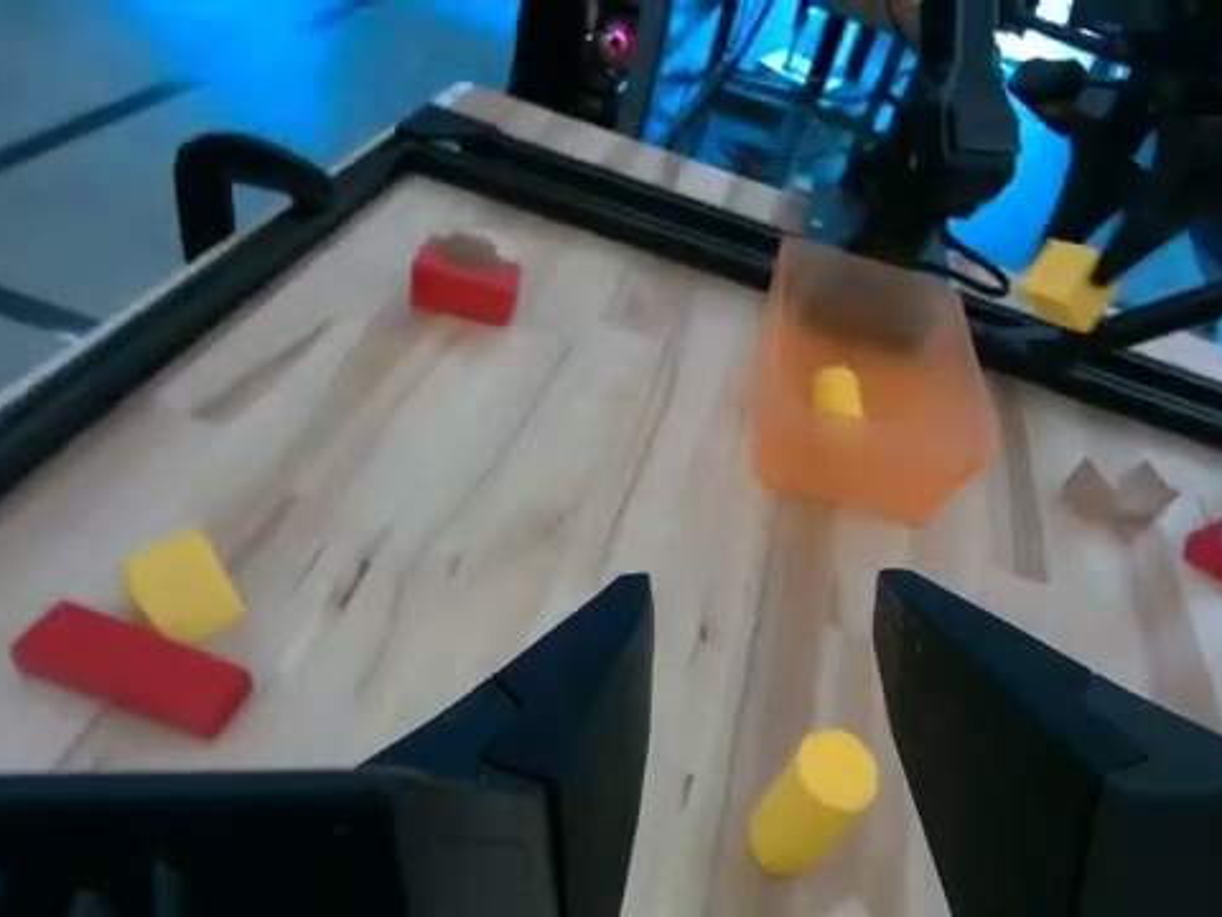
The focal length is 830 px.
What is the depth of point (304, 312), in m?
0.479
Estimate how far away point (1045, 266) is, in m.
0.405
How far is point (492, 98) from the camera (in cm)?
74.8
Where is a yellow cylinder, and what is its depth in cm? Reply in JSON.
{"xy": [823, 790], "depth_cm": 27.9}
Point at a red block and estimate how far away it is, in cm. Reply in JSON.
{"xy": [87, 650], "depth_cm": 29.5}
